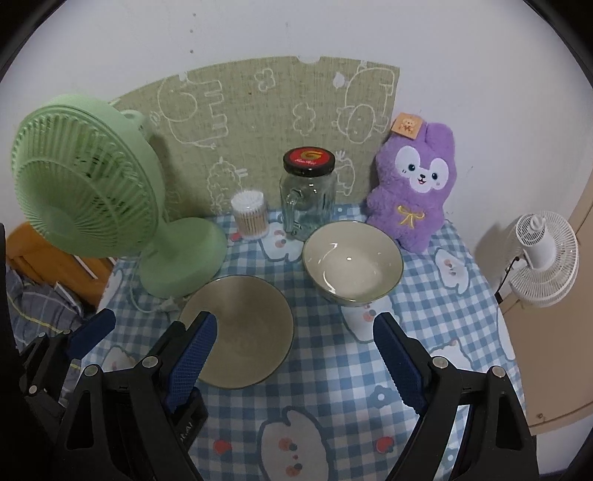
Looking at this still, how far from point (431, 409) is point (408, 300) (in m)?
0.276

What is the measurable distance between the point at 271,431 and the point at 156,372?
0.205 metres

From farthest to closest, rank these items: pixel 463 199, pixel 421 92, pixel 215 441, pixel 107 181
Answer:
1. pixel 463 199
2. pixel 421 92
3. pixel 215 441
4. pixel 107 181

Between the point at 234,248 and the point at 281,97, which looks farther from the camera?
the point at 234,248

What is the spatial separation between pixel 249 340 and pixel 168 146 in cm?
32.7

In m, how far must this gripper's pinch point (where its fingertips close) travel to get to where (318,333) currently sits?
0.164

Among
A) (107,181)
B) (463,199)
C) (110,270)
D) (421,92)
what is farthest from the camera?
(110,270)

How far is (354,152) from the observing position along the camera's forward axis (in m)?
0.351

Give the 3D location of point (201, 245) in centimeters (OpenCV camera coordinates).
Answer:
(-15.3, -1.4, 35.3)

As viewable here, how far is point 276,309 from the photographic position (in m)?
0.239

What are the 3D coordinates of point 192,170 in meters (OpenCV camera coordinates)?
(-0.177, -0.145, 0.350)

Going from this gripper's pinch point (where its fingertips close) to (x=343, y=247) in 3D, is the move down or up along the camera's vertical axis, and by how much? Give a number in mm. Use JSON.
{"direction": "up", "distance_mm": 45}

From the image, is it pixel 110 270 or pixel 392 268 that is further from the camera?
pixel 110 270

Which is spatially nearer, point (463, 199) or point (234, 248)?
point (234, 248)

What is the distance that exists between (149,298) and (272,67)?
1.294ft

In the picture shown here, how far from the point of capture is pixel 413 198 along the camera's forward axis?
0.974ft

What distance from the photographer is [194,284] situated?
318mm

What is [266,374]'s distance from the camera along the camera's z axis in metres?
0.182

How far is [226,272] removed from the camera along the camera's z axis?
0.338 m

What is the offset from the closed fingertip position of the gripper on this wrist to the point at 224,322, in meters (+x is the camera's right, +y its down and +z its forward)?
(-0.083, 0.043, 0.122)

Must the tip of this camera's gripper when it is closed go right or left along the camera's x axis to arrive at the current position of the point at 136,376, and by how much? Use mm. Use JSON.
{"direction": "left", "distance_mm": 59}

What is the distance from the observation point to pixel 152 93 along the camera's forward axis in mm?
229

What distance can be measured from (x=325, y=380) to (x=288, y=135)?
34.8 centimetres

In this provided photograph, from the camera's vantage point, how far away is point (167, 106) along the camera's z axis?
25.4 centimetres

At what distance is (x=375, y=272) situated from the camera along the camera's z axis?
0.297 m

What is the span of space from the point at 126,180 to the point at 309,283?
10.38 inches

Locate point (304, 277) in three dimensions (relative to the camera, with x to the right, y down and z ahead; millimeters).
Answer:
(15, 34, 333)
